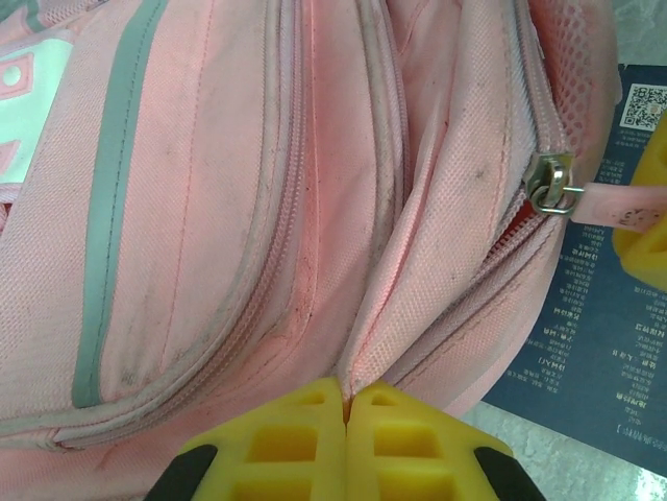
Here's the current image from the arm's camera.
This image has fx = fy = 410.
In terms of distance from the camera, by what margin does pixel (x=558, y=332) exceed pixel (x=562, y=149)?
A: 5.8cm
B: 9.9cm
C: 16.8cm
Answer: B
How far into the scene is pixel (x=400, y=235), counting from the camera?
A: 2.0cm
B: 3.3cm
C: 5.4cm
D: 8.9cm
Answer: D
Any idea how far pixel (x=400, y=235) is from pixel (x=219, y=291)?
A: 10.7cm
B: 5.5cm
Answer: B
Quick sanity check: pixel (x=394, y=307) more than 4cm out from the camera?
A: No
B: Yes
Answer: B
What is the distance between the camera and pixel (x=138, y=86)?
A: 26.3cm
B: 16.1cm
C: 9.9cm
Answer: B
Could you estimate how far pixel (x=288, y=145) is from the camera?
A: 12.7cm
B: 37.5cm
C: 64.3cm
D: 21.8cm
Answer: A
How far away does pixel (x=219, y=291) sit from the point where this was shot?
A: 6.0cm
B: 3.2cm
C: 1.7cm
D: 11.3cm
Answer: D
